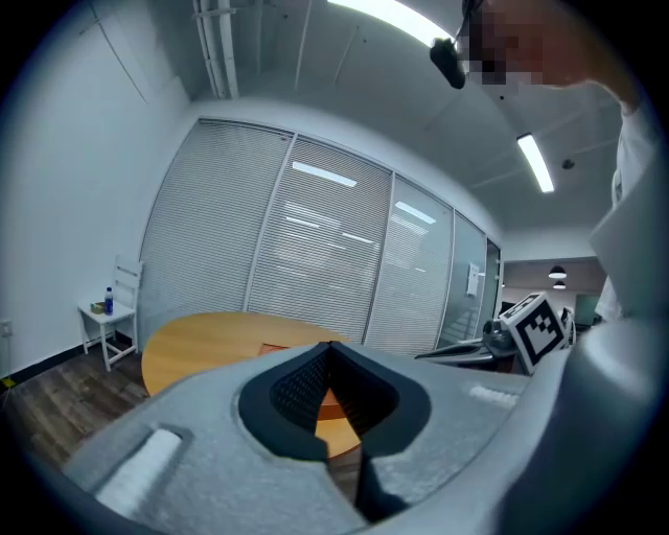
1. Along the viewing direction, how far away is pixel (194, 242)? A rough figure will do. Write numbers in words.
one hundred four centimetres
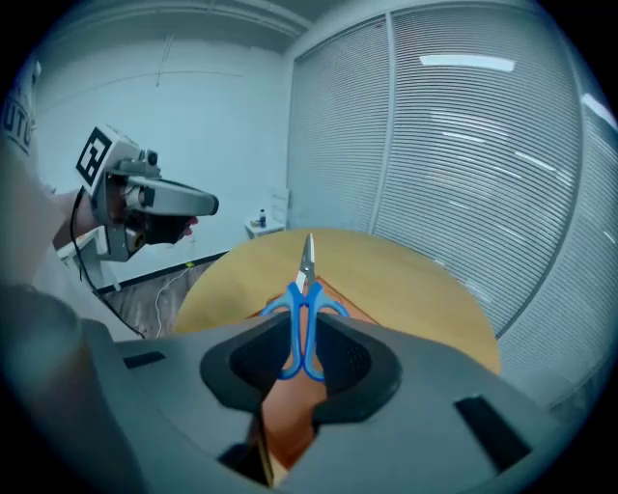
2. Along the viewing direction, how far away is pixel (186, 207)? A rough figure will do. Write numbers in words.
thirteen centimetres
